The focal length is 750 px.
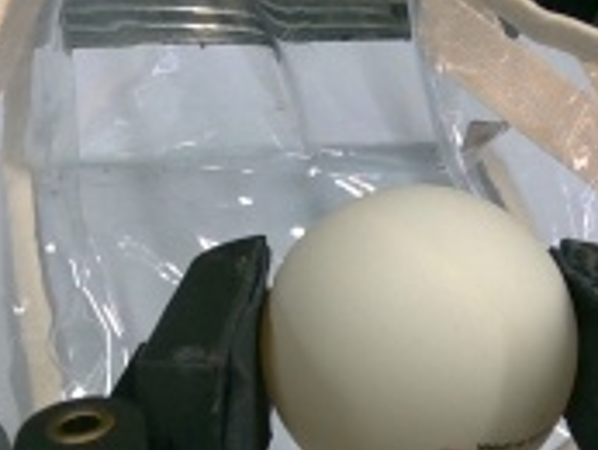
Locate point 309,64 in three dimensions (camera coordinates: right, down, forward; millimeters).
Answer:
(7, -87, 412)

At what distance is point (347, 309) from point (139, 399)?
0.97 inches

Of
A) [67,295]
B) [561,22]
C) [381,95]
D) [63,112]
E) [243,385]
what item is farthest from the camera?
[381,95]

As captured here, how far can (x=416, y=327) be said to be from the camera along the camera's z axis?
82mm

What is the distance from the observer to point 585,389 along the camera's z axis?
86 mm

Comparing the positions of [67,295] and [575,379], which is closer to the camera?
[575,379]

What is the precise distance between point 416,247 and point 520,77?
7.61 inches

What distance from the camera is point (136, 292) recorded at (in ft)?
1.076

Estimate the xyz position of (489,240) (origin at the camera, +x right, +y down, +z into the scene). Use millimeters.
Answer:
(23, 2, 88)

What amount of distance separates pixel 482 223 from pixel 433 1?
19.4 cm

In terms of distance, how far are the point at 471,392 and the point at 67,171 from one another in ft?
0.982

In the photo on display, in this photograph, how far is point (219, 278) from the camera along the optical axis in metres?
0.092

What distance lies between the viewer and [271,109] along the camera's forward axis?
0.394m

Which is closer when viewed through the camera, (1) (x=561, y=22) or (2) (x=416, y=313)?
(2) (x=416, y=313)

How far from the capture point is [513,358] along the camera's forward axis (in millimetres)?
81

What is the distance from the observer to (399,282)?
0.084 m

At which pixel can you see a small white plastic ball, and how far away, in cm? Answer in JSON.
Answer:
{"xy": [416, 340], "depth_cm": 8.1}

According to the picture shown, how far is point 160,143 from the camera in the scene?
36.9 cm
